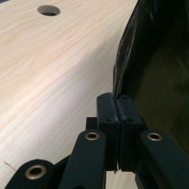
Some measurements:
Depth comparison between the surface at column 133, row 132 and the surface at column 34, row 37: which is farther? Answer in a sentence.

The farther one is the surface at column 34, row 37.

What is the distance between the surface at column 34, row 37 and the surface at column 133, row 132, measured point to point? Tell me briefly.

Close to 30.8 cm.

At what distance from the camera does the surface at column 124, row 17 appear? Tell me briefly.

Estimated at 43.7 cm.

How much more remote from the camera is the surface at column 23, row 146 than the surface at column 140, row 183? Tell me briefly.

13.1 cm more distance.

